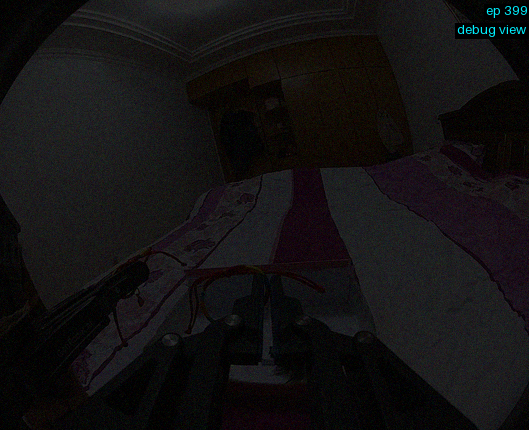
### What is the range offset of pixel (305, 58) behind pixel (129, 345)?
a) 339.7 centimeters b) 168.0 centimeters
b)

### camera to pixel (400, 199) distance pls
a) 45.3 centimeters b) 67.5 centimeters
b)

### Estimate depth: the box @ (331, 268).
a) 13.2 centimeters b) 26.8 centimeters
b)

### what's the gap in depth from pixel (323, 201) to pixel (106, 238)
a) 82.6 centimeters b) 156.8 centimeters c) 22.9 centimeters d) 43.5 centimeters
d)

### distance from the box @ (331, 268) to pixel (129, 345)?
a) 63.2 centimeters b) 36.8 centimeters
b)

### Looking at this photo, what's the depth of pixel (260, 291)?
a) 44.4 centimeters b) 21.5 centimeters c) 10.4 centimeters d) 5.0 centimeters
c)

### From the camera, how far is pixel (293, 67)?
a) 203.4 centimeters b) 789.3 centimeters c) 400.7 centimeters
a)

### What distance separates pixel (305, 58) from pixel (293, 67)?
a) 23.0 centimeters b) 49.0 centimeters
a)

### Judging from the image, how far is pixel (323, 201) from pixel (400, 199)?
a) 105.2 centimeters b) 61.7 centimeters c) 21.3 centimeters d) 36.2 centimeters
d)

